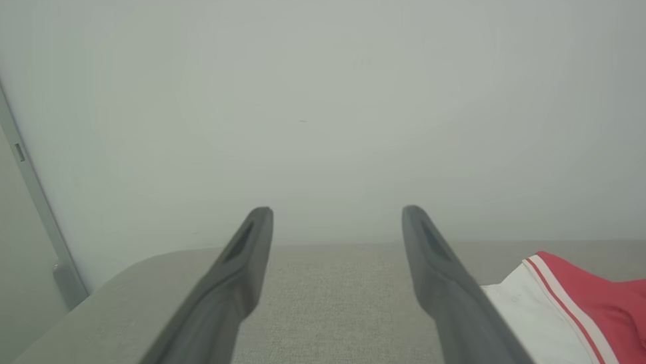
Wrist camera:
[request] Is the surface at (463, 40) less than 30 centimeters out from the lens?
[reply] no
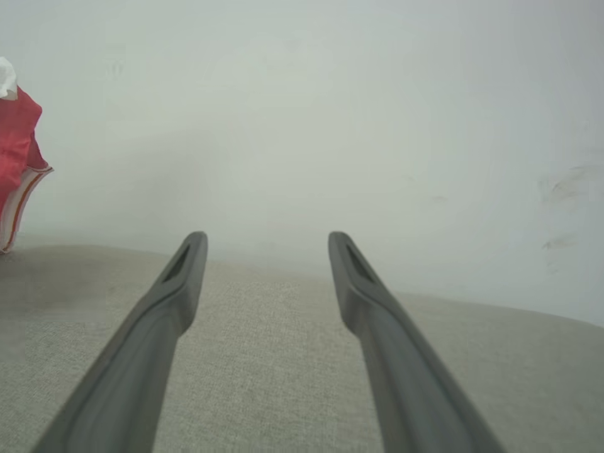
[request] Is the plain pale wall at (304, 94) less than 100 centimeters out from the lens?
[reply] yes
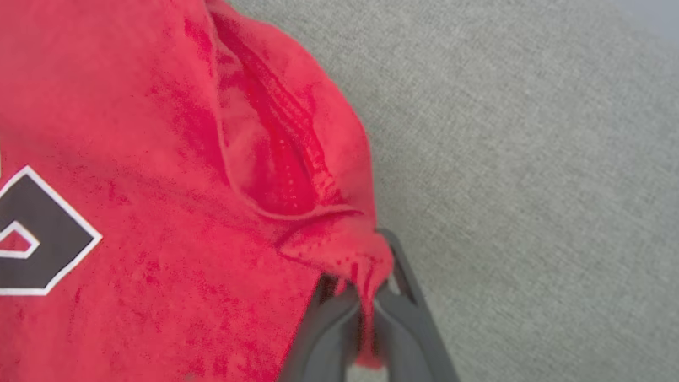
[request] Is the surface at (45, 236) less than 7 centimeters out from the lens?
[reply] no
